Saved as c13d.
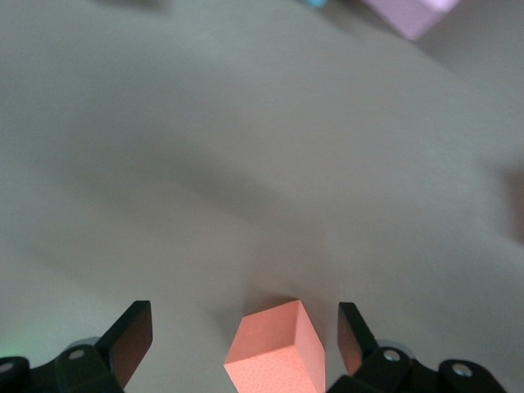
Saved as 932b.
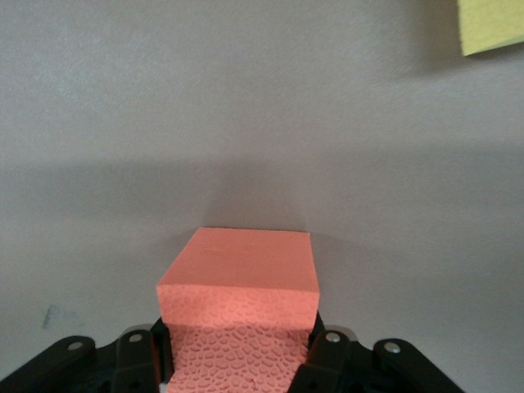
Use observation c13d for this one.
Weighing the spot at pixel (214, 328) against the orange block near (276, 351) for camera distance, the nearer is the orange block near (276, 351).
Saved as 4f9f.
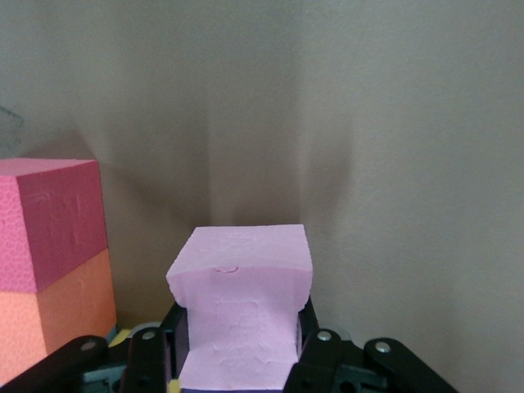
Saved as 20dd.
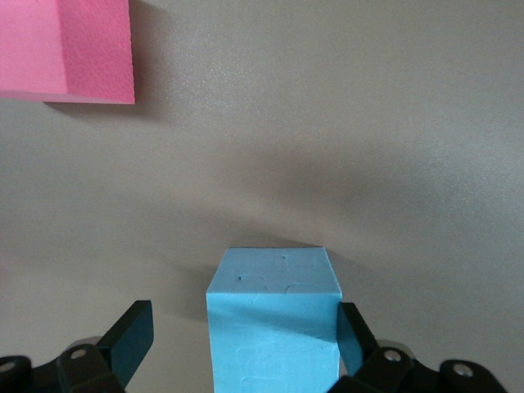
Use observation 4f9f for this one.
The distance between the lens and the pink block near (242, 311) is 0.134 m.
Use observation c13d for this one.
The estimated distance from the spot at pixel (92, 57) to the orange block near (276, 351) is 0.276 m.
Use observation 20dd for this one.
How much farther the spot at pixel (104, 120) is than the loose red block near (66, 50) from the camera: 0.063 m.
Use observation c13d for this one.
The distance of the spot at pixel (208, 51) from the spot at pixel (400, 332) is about 0.283 m.
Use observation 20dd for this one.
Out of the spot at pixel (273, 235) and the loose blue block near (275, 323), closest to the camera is the loose blue block near (275, 323).
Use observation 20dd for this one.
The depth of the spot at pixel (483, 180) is 0.182 m.
